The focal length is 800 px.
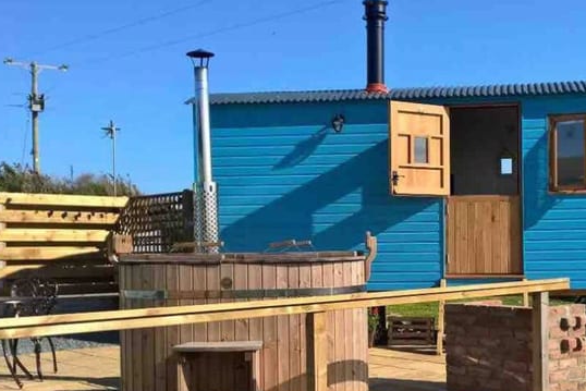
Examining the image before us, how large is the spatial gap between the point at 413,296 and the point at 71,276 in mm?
7524

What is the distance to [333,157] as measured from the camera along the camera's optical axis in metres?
9.36

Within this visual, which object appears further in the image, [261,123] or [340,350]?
[261,123]

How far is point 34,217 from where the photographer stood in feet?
34.8

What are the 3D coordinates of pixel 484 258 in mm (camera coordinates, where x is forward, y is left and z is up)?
(9165, -2232, -735)

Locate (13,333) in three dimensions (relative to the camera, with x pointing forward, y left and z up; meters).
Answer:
(2.88, 0.98, -0.49)

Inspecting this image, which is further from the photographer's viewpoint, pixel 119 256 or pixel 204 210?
pixel 204 210

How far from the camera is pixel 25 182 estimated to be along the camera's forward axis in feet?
68.9

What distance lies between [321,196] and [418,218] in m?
1.16

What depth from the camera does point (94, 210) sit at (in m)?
11.2

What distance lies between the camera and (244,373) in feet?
14.4

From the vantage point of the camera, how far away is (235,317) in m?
3.57

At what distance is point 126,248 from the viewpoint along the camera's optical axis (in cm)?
777

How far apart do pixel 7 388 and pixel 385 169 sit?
185 inches

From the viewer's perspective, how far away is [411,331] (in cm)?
869

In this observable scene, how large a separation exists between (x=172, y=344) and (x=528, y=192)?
227 inches

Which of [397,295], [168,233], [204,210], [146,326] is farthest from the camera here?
[168,233]

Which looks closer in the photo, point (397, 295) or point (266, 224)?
point (397, 295)

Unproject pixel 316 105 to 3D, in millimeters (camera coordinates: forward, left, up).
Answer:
(9407, -280, 1054)

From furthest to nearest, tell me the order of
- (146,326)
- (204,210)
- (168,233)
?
(168,233)
(204,210)
(146,326)

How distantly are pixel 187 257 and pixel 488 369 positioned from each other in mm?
2473

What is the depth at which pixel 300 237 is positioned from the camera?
9.45m

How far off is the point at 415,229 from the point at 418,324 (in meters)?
1.13
